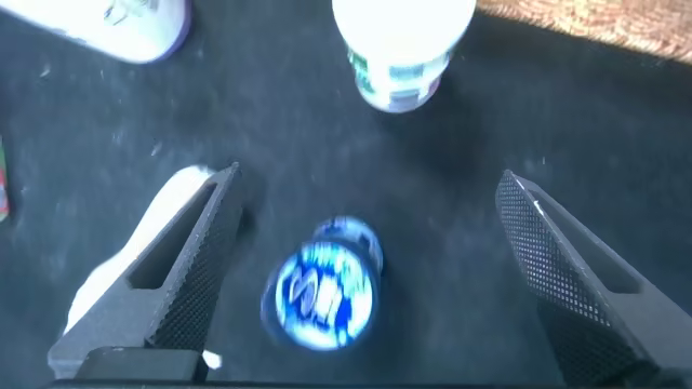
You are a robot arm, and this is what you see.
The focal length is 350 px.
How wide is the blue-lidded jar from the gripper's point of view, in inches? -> 1.7
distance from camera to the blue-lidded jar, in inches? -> 5.8
